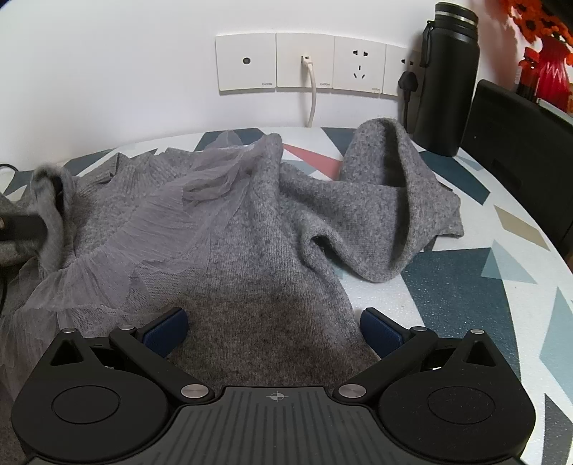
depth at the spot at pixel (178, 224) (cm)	20.3
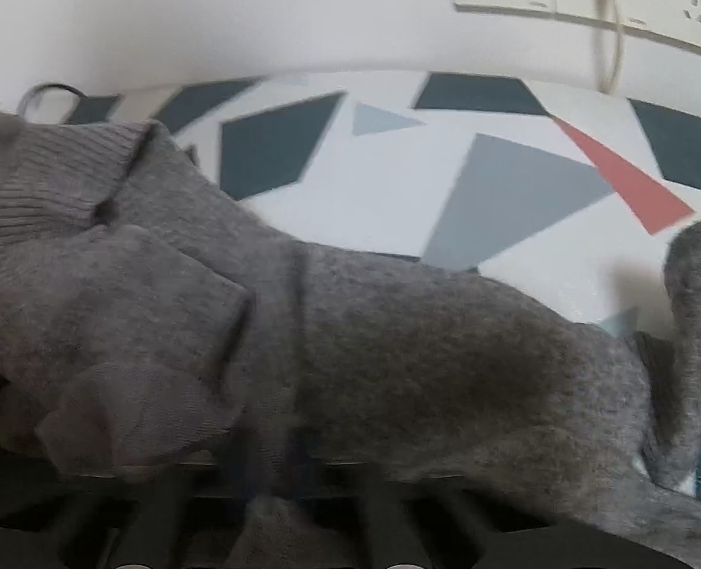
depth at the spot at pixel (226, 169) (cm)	33.5
